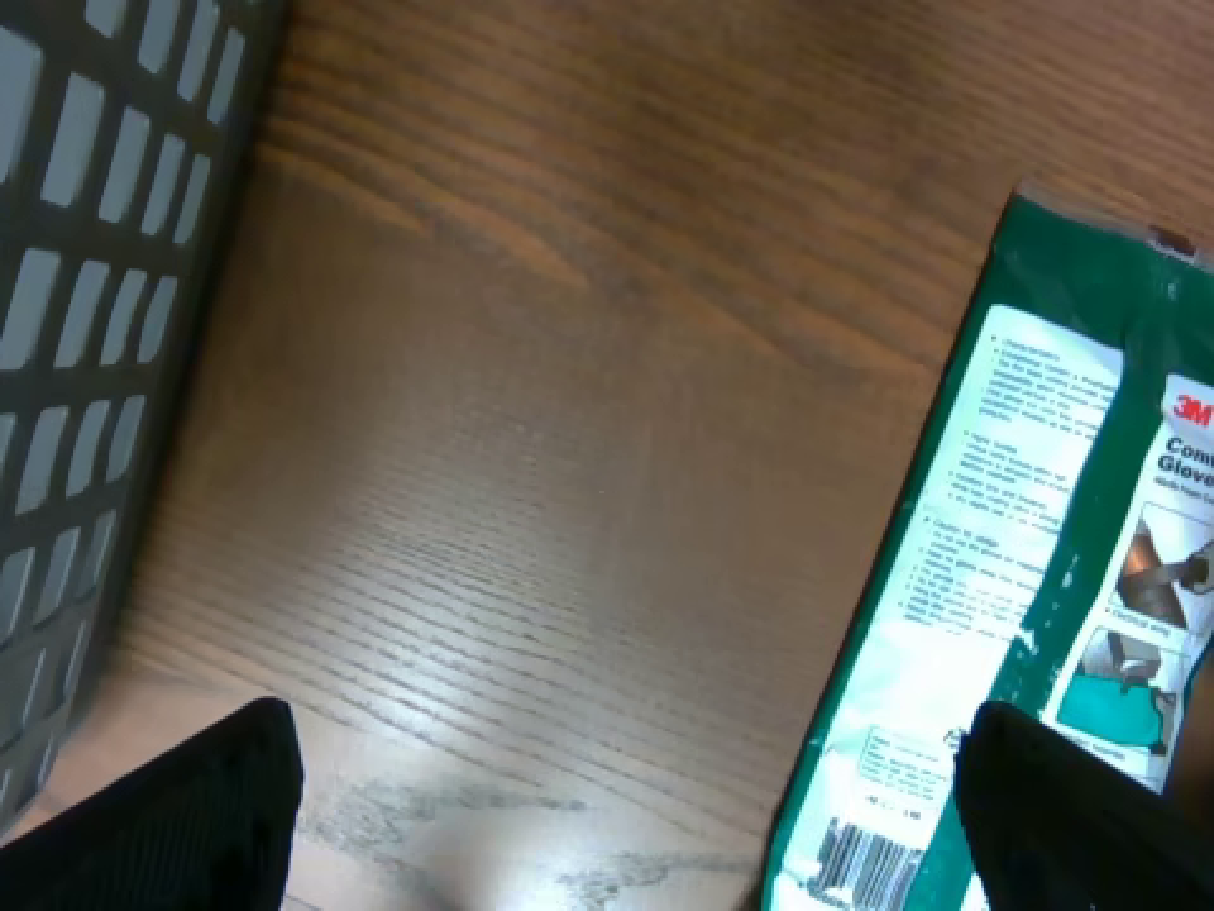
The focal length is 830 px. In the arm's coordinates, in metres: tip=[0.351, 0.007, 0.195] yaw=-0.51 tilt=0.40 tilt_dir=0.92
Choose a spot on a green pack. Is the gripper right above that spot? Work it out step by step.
Green pack: pixel (1131, 393)
Spot straight below the gripper: (586, 512)
Error right in the picture ≈ 0.193 m
Error up in the picture ≈ 0.046 m
Picture right, in the arm's axes = (cos(yaw), sin(yaw)) = (cos(-0.51), sin(-0.51)) = (0.873, -0.488)
Picture up, in the arm's axes = (-sin(yaw), cos(yaw)) = (0.488, 0.873)
Move = error right × picture right + error up × picture up = 0.193 × (0.873, -0.488) + 0.046 × (0.488, 0.873) = (0.191, -0.054) m
New position = tip + move = (0.351, 0.007) + (0.191, -0.054) = (0.542, -0.047) m
Distance to move = √(0.191² + (-0.054)²) = 0.198 m
Lined up (within 0.02 m)? 0.198 ≥ 0.02, so no
